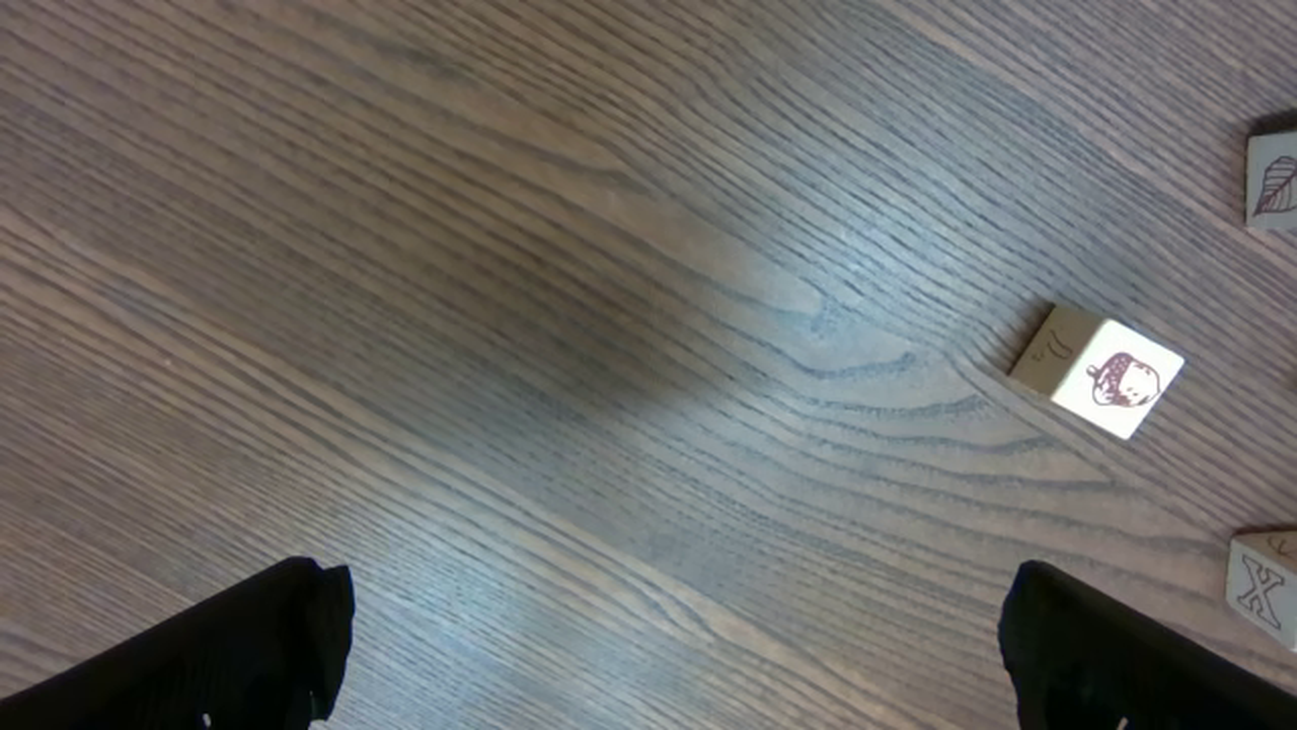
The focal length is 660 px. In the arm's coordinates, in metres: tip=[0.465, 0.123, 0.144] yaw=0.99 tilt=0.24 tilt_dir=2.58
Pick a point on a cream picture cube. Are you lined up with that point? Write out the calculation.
Cream picture cube: pixel (1263, 185)
Spot straight below the gripper: (651, 373)
Offset right in the image: about 0.198 m
Offset up in the image: about 0.068 m
Image right, in the arm's axes = (cos(yaw), sin(yaw)) = (cos(0.99), sin(0.99)) = (0.549, 0.836)
Image up, in the arm's axes = (-sin(yaw), cos(yaw)) = (-0.836, 0.549)
Move = offset right * image right + offset up * image up = 0.198 * (0.549, 0.836) + 0.068 * (-0.836, 0.549) = (0.052, 0.203) m
New position = tip + move = (0.465, 0.123) + (0.052, 0.203) = (0.517, 0.326) m
Distance to move = sqrt(0.052^2 + 0.203^2) = 0.210 m
Lined up (within 0.02 m)? 0.210 >= 0.02, so no
